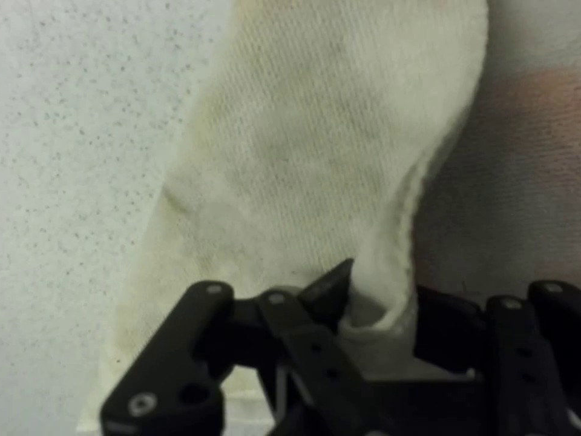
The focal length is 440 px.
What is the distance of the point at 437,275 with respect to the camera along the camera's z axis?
18.5cm

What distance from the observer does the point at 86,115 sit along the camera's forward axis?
203 mm

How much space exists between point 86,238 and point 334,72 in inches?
6.36

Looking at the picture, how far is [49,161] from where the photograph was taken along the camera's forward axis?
220 mm

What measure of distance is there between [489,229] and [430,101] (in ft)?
0.19

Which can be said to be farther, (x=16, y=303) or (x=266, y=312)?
(x=16, y=303)

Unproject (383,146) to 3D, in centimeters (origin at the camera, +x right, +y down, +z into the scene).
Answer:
(3.2, -2.5, 15.4)

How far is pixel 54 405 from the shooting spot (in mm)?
310

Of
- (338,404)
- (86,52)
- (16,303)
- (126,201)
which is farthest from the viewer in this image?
(16,303)

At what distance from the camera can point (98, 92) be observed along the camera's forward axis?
19.6cm

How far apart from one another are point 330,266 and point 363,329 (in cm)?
4.1

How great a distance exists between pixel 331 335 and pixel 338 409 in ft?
0.08

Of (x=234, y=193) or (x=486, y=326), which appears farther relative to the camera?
(x=234, y=193)

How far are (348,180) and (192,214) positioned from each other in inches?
2.69

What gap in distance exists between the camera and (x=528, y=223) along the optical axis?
0.554ft

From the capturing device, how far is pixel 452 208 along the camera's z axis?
0.570 ft

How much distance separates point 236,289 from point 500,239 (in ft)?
0.34

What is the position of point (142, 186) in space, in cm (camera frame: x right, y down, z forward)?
(-7.1, -1.5, 21.1)

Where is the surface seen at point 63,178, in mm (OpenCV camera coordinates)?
(-117, -20, 222)

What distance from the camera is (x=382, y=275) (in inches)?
5.66

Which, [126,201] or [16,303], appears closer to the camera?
[126,201]

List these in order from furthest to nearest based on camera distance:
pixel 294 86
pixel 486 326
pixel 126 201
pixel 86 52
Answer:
pixel 126 201 → pixel 86 52 → pixel 294 86 → pixel 486 326

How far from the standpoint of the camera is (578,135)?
0.15 metres
